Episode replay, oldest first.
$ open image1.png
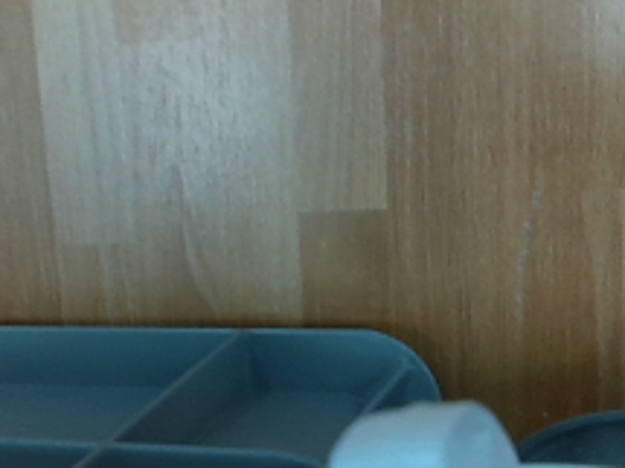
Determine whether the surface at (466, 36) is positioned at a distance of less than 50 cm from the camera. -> yes
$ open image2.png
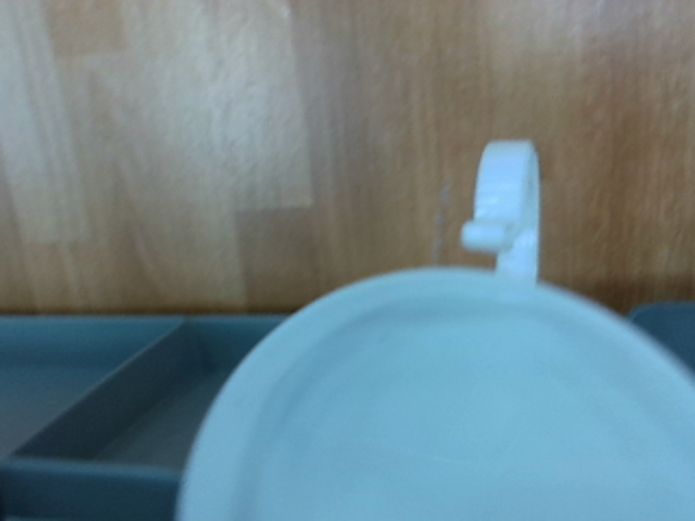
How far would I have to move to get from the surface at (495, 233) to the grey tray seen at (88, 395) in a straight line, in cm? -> about 11.3 cm
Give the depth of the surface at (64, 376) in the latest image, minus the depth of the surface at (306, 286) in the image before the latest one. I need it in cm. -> -4.3 cm
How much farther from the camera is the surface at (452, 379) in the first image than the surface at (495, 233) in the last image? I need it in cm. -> 15.9 cm
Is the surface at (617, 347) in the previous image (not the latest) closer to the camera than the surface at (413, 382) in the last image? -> no
